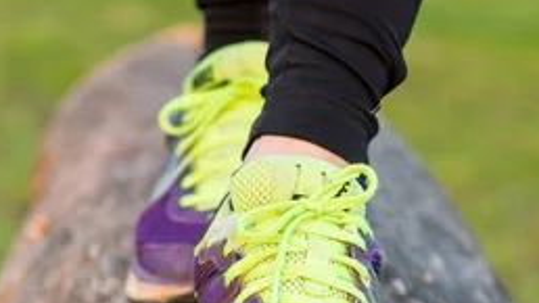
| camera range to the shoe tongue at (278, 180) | 93.0 centimeters |
